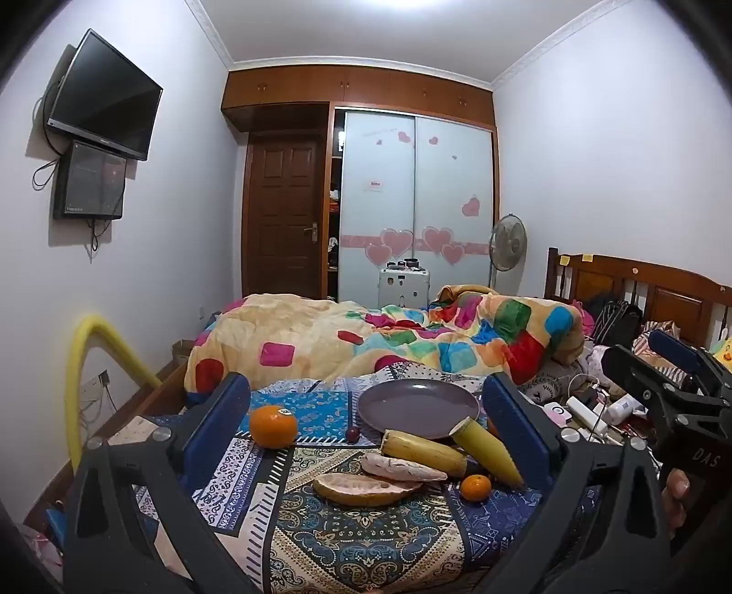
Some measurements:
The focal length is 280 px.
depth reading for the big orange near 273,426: 31 cm.
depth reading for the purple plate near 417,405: 44 cm.
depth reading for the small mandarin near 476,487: 22 cm.
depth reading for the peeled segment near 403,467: 25 cm.
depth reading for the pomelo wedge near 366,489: 24 cm.
